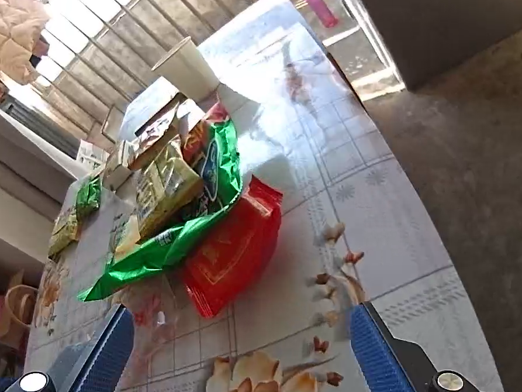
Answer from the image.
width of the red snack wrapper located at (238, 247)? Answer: roughly 1.9 inches
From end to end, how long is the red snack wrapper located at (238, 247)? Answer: roughly 4.0 inches
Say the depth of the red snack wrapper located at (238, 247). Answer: roughly 9.8 inches
